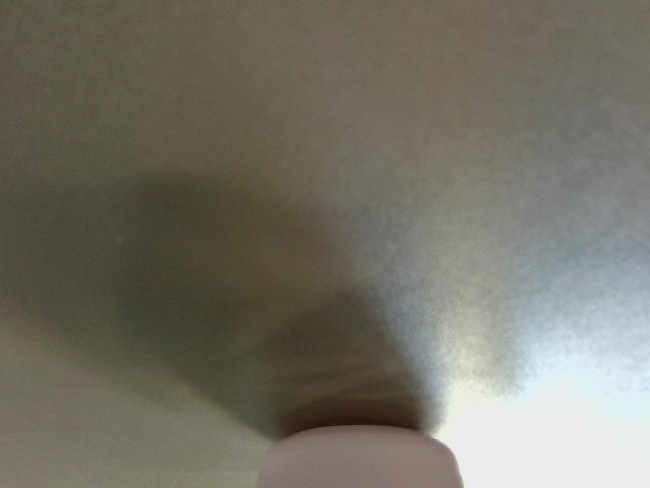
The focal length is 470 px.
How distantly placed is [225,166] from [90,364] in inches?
2.92

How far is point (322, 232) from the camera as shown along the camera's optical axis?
0.240 feet

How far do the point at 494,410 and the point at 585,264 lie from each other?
0.206 ft

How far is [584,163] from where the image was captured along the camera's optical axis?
0.06 m

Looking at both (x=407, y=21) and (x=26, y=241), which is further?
(x=26, y=241)

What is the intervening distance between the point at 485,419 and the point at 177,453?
0.10 m

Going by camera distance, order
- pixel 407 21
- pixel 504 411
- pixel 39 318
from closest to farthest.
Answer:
pixel 407 21
pixel 39 318
pixel 504 411

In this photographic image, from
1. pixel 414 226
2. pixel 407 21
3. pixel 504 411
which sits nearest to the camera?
pixel 407 21

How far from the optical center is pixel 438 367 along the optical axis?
107 mm

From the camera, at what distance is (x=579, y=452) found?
0.494ft

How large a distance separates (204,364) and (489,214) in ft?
0.24

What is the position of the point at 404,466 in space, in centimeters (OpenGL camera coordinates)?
(2.0, -5.7, -11.9)

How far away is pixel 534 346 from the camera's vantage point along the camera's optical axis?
98 millimetres

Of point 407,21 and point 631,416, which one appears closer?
point 407,21

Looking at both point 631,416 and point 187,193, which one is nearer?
point 187,193

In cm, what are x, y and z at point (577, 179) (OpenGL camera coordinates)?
(3.4, 0.9, -6.3)

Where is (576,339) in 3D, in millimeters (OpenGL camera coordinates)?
(51, -20, -96)

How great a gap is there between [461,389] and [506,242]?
2.21 inches

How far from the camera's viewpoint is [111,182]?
0.217 feet

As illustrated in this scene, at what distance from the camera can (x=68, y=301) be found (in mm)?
90

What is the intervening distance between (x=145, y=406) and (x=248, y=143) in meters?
0.10

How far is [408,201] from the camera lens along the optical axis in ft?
0.22

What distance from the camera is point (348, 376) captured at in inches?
4.39
